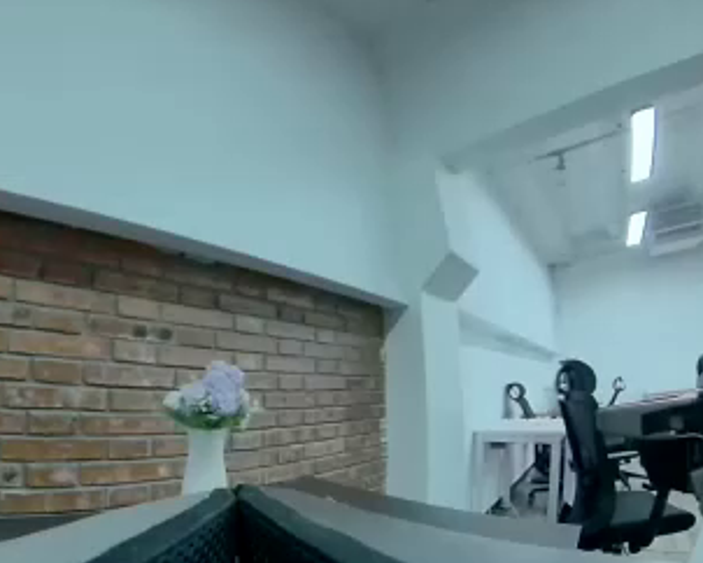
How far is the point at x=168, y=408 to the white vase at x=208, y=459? around 11.7 centimetres
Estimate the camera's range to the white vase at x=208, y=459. around 53.0 centimetres
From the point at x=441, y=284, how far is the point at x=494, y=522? around 106.0 centimetres
